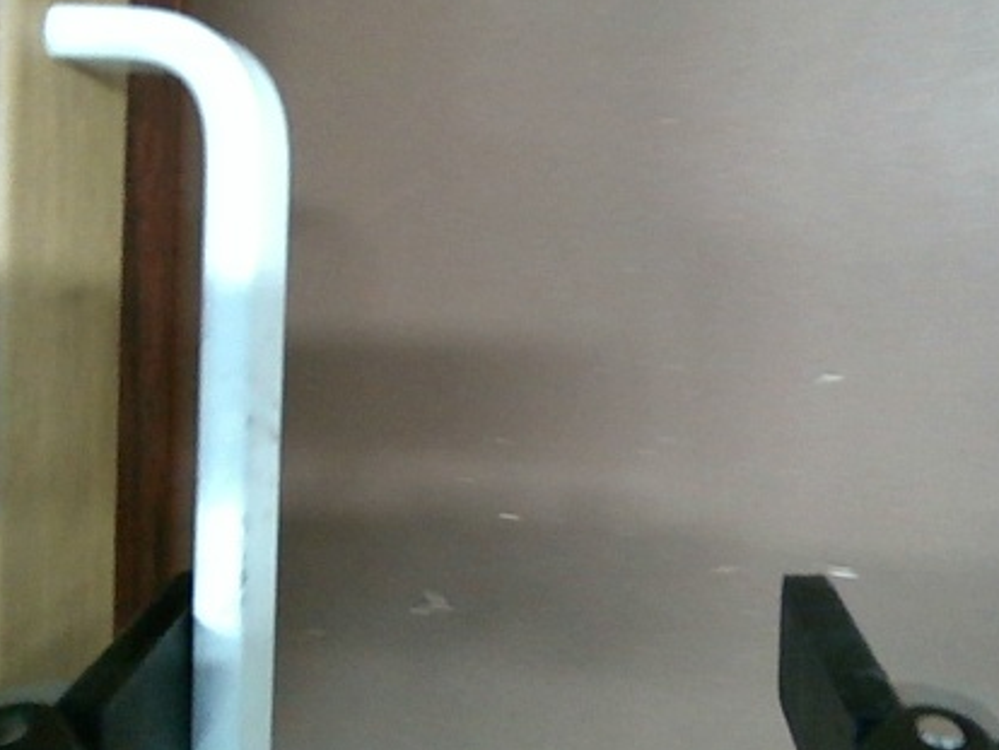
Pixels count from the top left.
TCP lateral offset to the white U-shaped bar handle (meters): 0.054 left
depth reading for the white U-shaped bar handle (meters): 0.132
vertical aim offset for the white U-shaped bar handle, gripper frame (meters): 0.098 up
